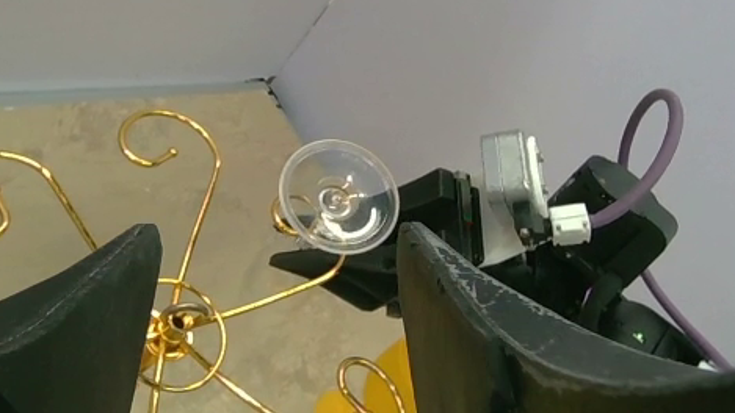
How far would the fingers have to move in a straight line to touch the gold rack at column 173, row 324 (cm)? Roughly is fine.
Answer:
16
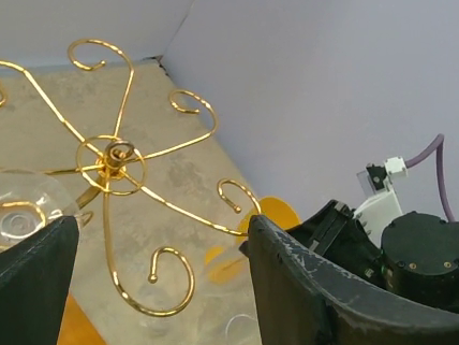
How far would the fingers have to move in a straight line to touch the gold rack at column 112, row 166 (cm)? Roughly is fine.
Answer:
18
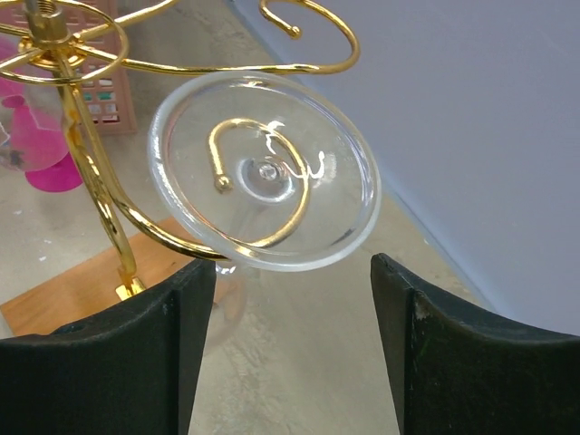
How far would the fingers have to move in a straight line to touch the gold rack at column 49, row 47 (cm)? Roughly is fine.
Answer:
13
